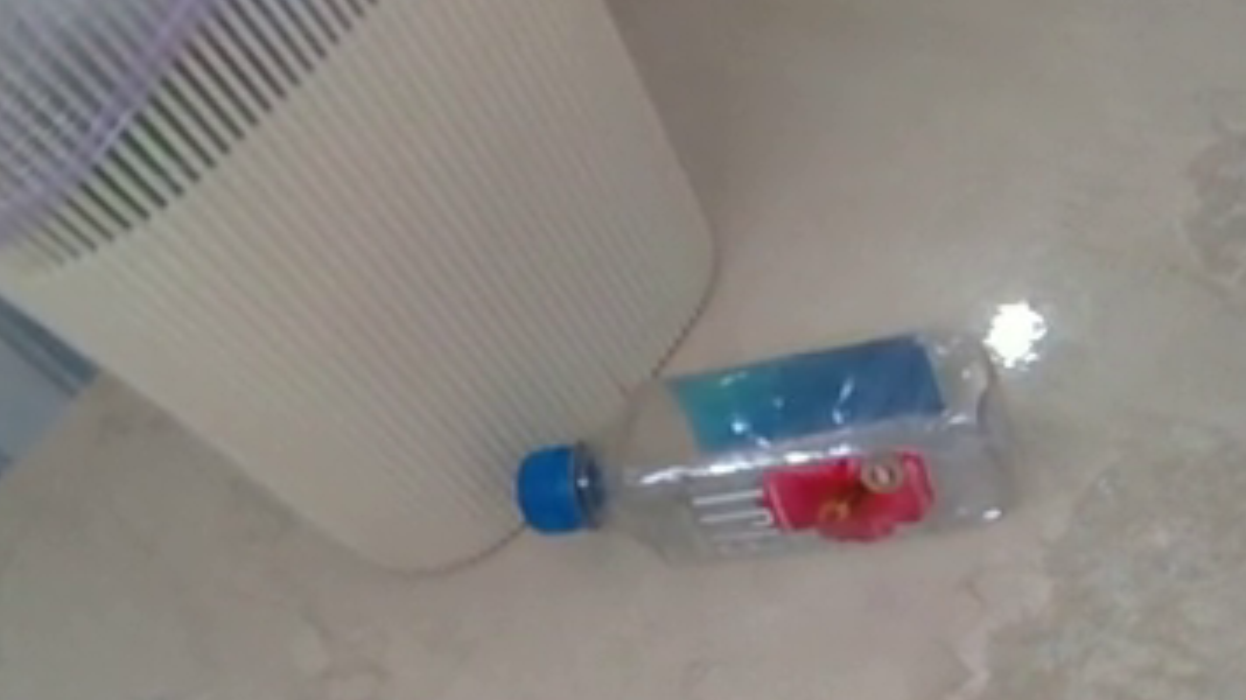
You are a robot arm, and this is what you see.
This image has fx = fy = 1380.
1. Would sliding the bottle at (873, 442) a little rightward in the image bring it nearer to the blue cap at (561, 488)?
Options: no | yes
no
2. From the camera's perspective, is 'to the right of the blue cap at (561, 488)' a wrong description of where the bottle at (873, 442) is?
Options: yes | no
no
